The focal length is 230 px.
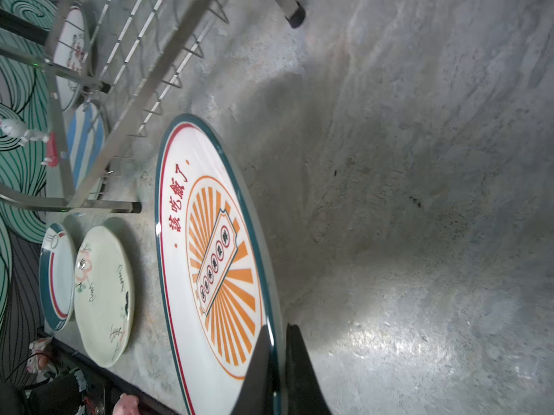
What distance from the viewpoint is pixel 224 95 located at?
10.04 inches

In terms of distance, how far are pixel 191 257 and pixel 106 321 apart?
12.23 inches

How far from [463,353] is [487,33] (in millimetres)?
180

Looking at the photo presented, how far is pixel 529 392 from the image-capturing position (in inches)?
4.91

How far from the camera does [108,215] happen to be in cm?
40.9

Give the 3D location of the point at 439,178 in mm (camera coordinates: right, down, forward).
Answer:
(104, -17, 148)

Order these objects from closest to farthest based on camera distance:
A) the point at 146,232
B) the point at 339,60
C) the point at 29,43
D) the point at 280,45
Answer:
the point at 339,60 < the point at 280,45 < the point at 146,232 < the point at 29,43

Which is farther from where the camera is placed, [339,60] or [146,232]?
[146,232]

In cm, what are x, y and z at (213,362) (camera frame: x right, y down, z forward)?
(-4.6, 10.6, 17.2)

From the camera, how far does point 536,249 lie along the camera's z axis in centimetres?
12.4

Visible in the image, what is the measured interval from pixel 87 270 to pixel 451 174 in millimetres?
538

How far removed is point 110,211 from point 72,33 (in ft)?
1.49

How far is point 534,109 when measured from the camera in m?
0.12

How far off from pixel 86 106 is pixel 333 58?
49.7cm

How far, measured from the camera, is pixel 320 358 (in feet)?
0.62

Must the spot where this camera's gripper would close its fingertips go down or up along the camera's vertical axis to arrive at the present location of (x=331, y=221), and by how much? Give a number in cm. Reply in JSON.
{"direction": "up", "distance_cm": 3.9}

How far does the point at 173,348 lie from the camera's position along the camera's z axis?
209 mm

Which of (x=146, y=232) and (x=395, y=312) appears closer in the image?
(x=395, y=312)

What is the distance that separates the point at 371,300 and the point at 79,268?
1.616ft

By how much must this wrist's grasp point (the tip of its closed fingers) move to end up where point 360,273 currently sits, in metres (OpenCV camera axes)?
(0.062, -0.003, 0.079)

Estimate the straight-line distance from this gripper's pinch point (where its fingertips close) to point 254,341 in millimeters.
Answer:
33

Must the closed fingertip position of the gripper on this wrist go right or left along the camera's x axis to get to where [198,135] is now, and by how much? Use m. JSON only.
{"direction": "left", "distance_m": 0.047}

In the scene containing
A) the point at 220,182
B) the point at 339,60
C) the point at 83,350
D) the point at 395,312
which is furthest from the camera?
the point at 83,350

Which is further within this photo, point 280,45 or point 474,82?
point 280,45

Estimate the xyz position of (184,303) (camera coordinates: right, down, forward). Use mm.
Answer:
(-80, 79, 206)

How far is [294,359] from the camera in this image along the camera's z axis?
7.4 centimetres

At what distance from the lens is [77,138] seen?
48.3 centimetres
